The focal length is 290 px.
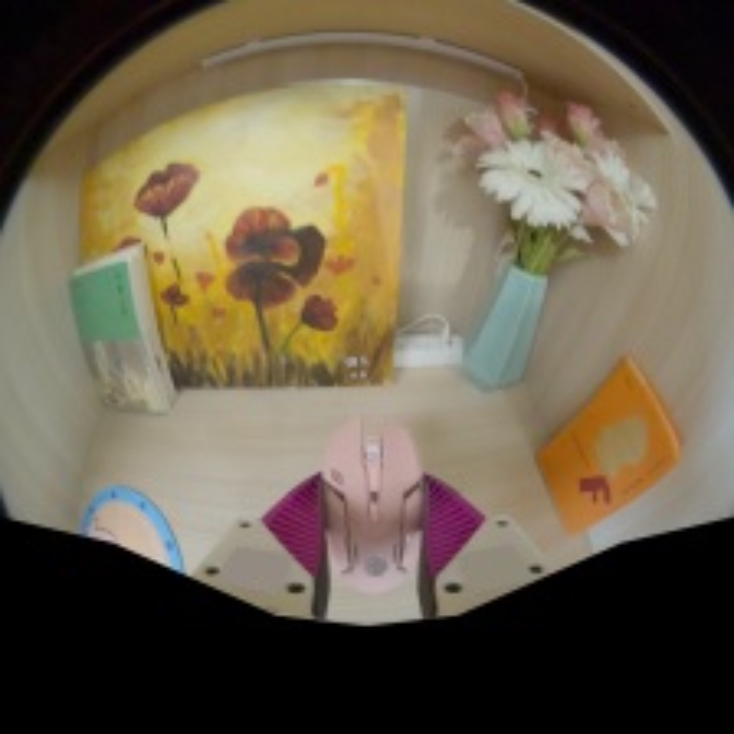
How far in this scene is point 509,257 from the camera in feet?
1.260

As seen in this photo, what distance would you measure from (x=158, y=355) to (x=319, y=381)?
24.2cm

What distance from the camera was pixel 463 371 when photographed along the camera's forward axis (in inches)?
17.67

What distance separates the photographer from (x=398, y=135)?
0.230m

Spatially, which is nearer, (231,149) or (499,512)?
(231,149)

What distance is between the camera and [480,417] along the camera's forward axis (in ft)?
1.263

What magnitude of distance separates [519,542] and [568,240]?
347 millimetres

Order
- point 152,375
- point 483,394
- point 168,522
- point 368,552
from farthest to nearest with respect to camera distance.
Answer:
point 483,394 → point 152,375 → point 168,522 → point 368,552

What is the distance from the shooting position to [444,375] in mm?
441

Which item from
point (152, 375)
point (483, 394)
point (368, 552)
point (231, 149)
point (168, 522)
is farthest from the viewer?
point (483, 394)

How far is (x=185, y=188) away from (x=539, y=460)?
569 millimetres

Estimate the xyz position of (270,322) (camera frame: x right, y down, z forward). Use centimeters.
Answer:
(-12.1, -5.4, 34.0)

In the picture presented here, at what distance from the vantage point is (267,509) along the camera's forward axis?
0.906 feet

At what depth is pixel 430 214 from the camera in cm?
35.2

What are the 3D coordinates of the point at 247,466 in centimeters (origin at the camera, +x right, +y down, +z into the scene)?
(-14.6, 12.2, 31.1)

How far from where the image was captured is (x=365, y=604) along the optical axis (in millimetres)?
207

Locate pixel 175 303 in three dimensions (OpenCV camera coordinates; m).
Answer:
(-0.253, -0.083, 0.308)

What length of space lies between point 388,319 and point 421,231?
0.142 m

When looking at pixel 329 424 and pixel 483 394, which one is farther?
pixel 483 394

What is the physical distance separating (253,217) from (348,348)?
0.662 feet

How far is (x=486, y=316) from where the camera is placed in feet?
1.145

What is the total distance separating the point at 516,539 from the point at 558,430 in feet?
1.137
